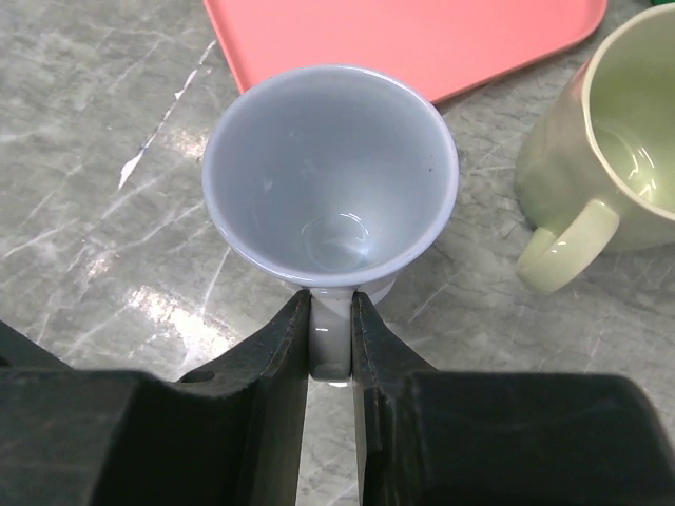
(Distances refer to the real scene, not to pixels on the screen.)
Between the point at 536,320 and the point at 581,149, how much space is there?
0.344 ft

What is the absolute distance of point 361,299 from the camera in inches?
5.19

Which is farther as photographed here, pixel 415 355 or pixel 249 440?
pixel 415 355

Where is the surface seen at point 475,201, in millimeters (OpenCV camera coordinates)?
(74, -28, 236)

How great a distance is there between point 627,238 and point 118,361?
10.46 inches

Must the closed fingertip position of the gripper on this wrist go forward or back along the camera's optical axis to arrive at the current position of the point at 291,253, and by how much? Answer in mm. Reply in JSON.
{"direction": "forward", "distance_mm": 24}

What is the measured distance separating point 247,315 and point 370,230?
9.1 centimetres

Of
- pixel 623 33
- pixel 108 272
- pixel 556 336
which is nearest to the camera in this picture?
pixel 623 33

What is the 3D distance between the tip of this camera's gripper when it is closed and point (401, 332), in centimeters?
9.0

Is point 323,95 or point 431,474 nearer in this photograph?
point 431,474

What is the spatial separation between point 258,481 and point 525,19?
281mm

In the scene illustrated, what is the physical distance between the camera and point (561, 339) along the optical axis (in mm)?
222

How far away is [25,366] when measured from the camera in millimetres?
242

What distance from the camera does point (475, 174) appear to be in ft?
0.783

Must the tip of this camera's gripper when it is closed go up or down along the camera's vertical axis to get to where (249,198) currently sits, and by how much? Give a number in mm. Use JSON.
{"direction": "up", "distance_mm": 38}

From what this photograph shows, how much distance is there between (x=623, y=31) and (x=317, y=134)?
4.80 inches

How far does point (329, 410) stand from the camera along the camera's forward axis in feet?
0.734

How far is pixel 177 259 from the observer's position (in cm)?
24.1

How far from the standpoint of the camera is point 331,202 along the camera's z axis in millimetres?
193

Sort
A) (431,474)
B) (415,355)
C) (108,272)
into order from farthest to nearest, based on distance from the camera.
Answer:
(108,272)
(415,355)
(431,474)

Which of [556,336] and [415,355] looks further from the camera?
[556,336]

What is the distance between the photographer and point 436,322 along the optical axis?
8.96 inches

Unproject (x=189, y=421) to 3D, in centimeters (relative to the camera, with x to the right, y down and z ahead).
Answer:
(-1.7, 1.8, 4.4)

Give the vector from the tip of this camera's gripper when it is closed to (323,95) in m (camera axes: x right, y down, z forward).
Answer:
(-0.003, -0.077, 0.007)

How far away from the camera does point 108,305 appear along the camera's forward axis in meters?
0.240

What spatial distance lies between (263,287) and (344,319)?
10.7 cm

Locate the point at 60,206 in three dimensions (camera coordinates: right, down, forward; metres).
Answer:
(-0.174, -0.027, 0.251)
